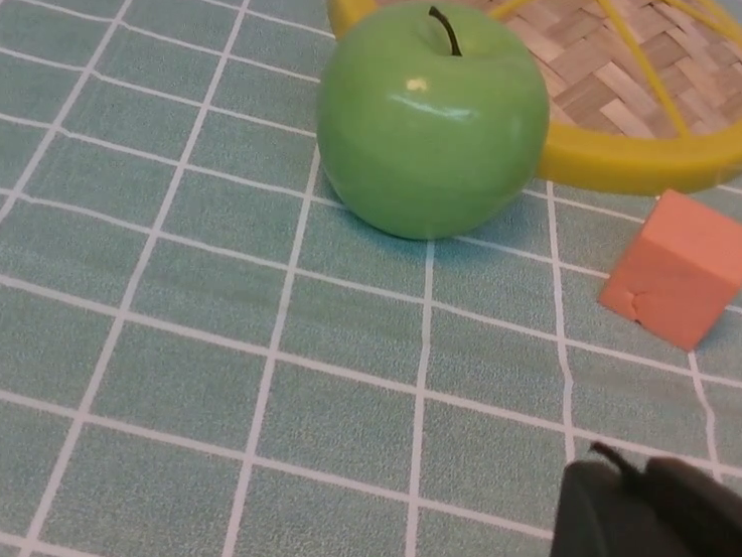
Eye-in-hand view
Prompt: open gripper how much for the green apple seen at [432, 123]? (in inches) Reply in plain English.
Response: Edge to edge, the green apple seen at [432, 123] spans 3.0 in.

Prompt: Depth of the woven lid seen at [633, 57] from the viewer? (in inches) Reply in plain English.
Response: From the viewpoint of this photo, the woven lid seen at [633, 57] is 15.9 in away.

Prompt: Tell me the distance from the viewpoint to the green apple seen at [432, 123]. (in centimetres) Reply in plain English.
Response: From the lens, the green apple seen at [432, 123] is about 28.5 cm away.

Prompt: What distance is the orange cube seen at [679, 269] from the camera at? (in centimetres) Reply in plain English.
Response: From the lens, the orange cube seen at [679, 269] is about 30.5 cm away.

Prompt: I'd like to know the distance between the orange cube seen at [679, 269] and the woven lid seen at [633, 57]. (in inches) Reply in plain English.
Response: The estimated distance from the woven lid seen at [633, 57] to the orange cube seen at [679, 269] is 5.5 in.

